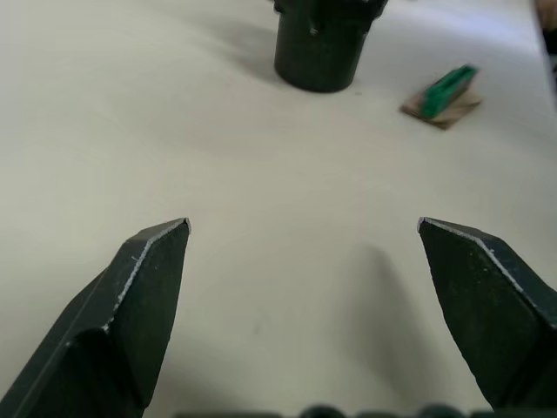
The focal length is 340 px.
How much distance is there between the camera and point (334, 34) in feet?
0.520

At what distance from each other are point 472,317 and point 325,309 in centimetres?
3.9

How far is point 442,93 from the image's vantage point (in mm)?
172

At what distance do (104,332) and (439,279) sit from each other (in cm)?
7.7

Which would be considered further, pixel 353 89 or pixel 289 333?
pixel 353 89

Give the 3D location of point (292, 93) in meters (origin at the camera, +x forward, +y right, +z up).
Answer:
(0.177, 0.007, 0.058)

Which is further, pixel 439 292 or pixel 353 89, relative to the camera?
pixel 353 89

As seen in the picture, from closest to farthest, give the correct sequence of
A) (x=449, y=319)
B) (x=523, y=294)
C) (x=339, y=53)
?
1. (x=523, y=294)
2. (x=449, y=319)
3. (x=339, y=53)

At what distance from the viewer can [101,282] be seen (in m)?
0.064

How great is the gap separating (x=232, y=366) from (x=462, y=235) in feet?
0.210

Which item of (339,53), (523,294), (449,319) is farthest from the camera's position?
(339,53)

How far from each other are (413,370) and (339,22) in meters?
0.141

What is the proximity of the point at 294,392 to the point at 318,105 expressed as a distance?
0.431ft

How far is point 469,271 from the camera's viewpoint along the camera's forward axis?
76 mm

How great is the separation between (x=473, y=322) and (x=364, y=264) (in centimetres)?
4.2

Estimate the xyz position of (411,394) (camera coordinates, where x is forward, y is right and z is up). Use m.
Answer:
(0.086, 0.034, -0.048)

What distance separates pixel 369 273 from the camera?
0.109m

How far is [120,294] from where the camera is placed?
0.061m

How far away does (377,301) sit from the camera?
10.3cm

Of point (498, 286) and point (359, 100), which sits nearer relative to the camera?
point (498, 286)

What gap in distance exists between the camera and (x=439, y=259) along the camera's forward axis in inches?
3.49

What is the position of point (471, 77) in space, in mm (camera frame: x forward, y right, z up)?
(184, 104, 70)

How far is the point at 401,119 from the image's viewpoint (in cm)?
17.2
